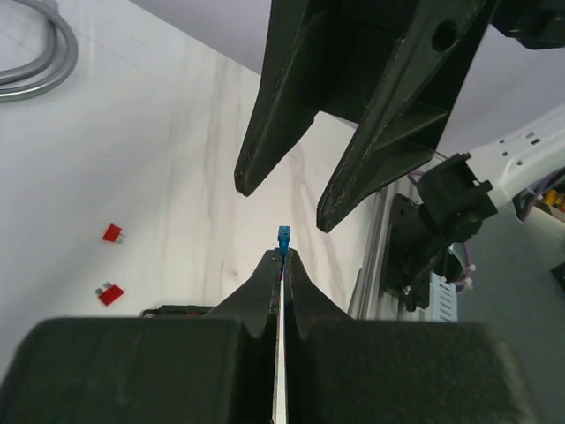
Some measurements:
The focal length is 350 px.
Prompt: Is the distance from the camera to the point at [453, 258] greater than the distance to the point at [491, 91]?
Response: no

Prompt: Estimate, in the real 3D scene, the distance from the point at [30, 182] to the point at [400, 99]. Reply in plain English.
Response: About 14.9 in, straight-line.

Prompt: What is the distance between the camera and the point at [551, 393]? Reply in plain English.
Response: Estimated at 17.7 in.

